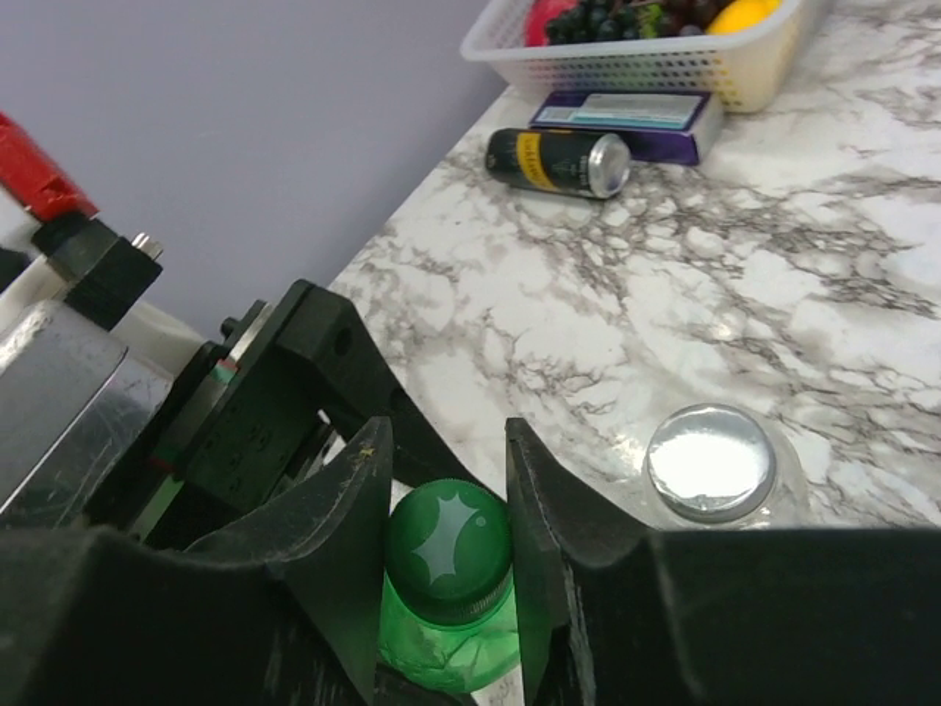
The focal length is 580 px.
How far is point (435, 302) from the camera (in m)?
0.60
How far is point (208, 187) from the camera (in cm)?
62.5
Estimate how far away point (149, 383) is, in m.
0.09
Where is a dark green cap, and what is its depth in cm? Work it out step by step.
Location: (449, 552)
Endpoints: (448, 480), (448, 624)
Size in the image = 624 - 480 = 144 px
Physical size ~ 3.1 cm
Depth = focal length * physical size / size in the image = 580 * 3.1 / 144 = 12.5 cm
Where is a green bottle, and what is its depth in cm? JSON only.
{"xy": [459, 581], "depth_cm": 12.2}
